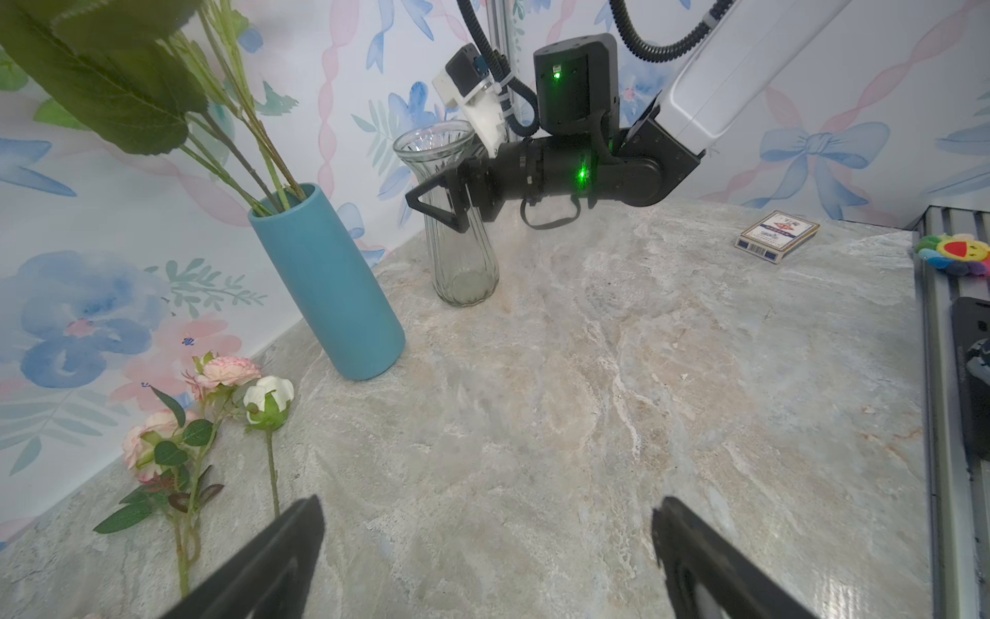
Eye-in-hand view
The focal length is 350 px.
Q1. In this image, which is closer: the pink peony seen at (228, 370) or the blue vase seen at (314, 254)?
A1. blue vase

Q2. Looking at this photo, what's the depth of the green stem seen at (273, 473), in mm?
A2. 383

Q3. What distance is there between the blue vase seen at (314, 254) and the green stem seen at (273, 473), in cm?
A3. 23.3

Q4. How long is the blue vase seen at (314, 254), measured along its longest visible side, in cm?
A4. 20.9

